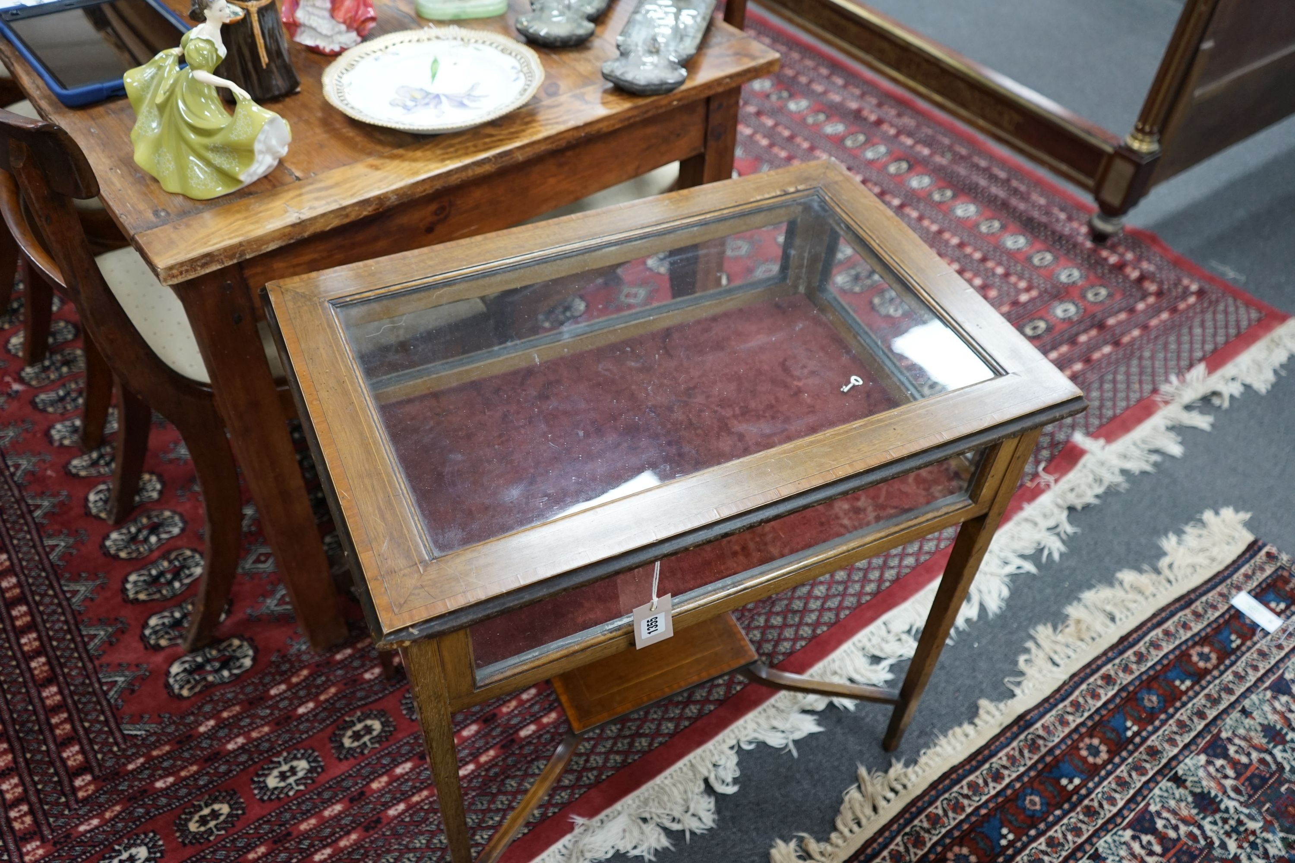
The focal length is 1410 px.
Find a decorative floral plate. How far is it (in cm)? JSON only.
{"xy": [433, 79], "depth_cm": 157.2}
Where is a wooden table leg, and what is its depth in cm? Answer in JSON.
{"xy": [263, 445], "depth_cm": 150.4}
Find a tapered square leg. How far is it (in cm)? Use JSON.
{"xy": [960, 577], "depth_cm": 144.6}
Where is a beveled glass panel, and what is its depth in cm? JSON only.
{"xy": [637, 363], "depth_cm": 135.3}
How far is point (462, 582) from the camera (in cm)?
112.2
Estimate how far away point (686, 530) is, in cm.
116.2
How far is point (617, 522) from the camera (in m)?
1.17
